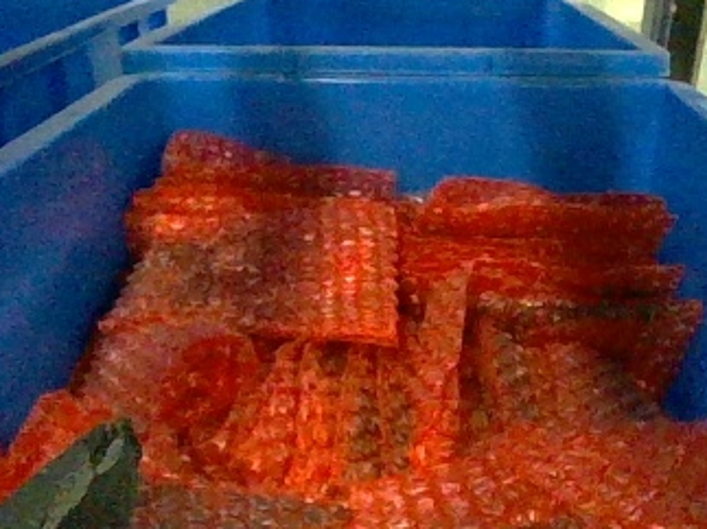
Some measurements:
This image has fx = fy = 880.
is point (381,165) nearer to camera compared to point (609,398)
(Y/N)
N

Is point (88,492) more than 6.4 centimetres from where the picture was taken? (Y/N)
Y

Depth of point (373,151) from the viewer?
54.7 centimetres

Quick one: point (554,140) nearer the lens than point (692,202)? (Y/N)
N

